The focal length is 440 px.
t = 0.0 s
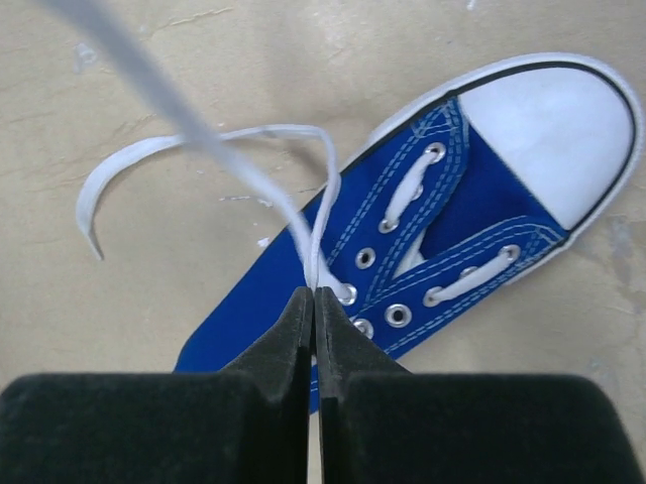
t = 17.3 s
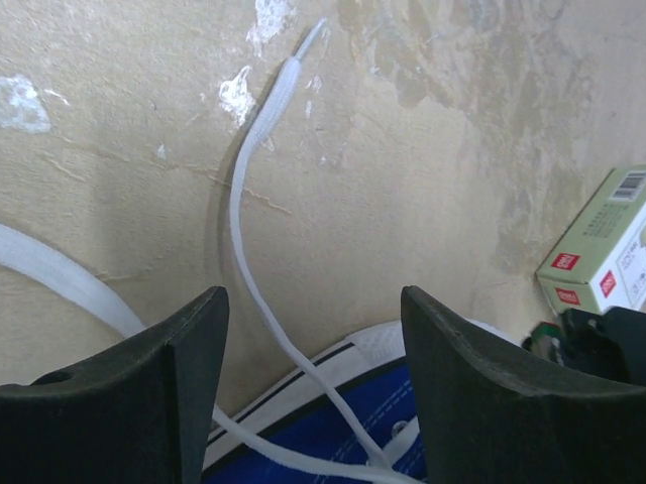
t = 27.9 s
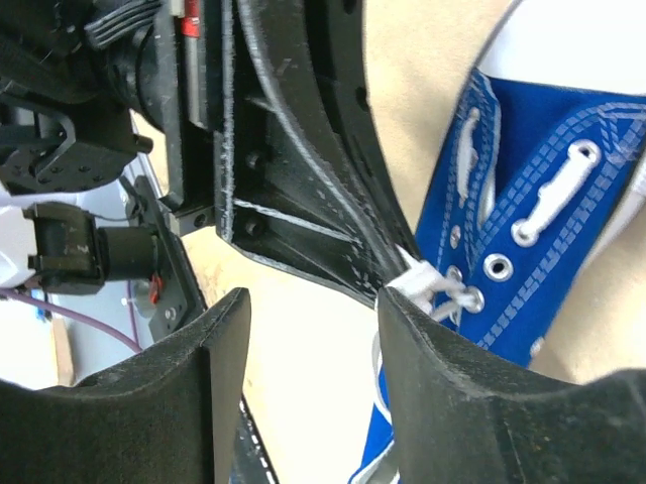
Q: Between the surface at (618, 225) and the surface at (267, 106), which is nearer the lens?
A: The surface at (267, 106) is nearer.
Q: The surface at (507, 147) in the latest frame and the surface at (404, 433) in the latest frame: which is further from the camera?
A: The surface at (507, 147) in the latest frame is the farther one.
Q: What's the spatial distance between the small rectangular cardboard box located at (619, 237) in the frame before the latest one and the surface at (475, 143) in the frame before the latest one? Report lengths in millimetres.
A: It's about 110 mm.
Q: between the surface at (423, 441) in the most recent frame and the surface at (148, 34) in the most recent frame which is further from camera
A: The more distant is the surface at (148, 34) in the most recent frame.
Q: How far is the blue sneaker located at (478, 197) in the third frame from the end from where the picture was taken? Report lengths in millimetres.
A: It's roughly 175 mm from the lens.
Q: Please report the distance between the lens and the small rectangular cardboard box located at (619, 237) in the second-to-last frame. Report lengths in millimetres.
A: Around 257 mm.
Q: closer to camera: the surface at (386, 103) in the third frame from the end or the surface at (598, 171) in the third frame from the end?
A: The surface at (598, 171) in the third frame from the end is closest.
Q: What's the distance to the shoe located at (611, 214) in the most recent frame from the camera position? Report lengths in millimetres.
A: About 164 mm from the camera.
